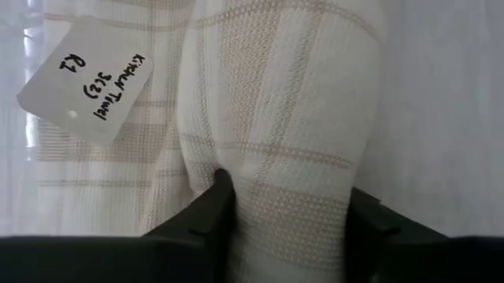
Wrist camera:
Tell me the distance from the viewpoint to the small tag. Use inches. 5
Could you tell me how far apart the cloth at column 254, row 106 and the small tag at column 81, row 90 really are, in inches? 4
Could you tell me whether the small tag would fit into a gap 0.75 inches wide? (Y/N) N
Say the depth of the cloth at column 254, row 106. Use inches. 3
